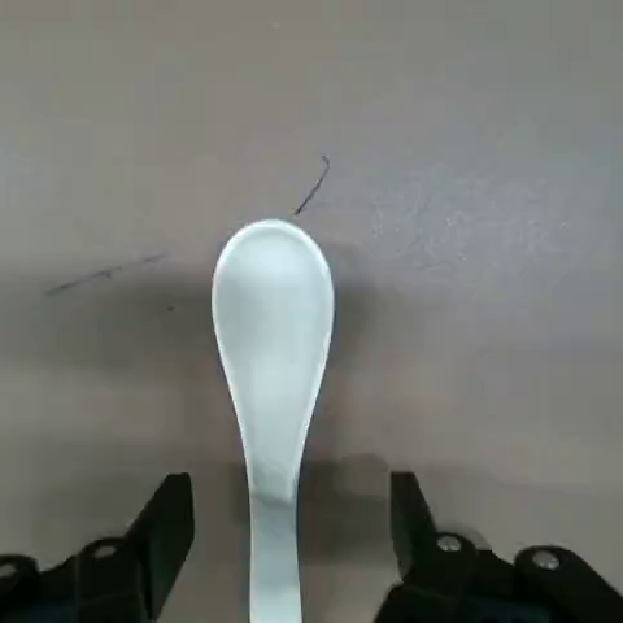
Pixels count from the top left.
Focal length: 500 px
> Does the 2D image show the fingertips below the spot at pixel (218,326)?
yes
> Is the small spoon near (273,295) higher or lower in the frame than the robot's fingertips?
higher
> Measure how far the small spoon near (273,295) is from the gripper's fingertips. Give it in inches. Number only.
2.4
